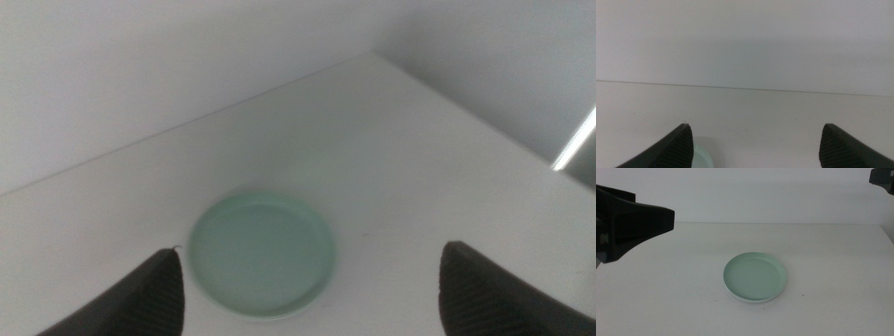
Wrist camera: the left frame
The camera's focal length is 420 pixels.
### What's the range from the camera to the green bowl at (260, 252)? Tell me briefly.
Around 55.6 centimeters.

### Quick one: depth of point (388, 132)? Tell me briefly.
About 74.4 centimeters from the camera.

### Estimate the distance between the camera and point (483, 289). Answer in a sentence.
That's 9.3 centimeters.

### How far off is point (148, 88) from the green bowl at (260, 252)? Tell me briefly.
Best guess: 29.9 centimeters.

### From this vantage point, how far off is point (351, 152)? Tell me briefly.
About 70.4 centimeters from the camera.

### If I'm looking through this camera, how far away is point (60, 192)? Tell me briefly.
Maybe 60.3 centimeters.

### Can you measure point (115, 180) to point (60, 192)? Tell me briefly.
7.2 centimeters

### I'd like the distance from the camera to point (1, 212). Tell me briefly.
Depth: 57.3 centimeters.

